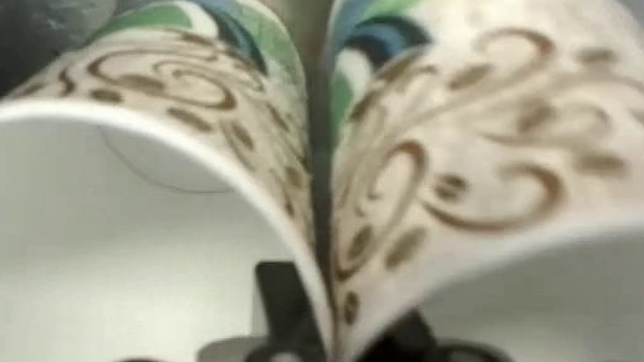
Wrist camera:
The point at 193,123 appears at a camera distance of 6 inches.
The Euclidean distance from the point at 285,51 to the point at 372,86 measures 2 inches.
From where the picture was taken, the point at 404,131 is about 7 inches away.
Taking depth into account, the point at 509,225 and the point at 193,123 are 2 inches apart.
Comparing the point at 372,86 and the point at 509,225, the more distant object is the point at 372,86.
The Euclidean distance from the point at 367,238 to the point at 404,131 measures 1 inch.
